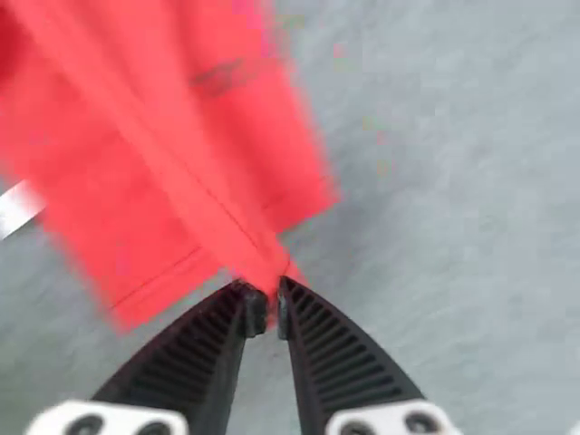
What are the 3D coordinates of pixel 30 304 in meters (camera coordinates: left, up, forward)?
(0.124, -0.044, 0.200)

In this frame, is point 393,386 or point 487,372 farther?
point 487,372

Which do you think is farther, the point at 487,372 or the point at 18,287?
the point at 487,372

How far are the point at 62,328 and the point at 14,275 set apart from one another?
0.036 m

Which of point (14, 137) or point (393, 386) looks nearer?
point (393, 386)

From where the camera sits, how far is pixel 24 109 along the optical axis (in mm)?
185

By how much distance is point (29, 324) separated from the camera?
202 mm

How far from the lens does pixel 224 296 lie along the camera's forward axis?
11.7cm

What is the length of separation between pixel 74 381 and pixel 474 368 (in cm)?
28.5

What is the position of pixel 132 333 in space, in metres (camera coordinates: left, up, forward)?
(0.083, -0.065, 0.225)

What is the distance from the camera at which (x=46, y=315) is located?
205mm

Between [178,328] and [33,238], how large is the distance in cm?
13.6

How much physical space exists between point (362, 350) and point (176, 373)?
4.2 centimetres

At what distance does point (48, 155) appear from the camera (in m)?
0.192

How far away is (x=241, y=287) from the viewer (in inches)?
4.88

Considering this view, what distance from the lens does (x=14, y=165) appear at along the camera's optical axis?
0.614 ft

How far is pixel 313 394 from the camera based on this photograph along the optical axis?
0.273ft
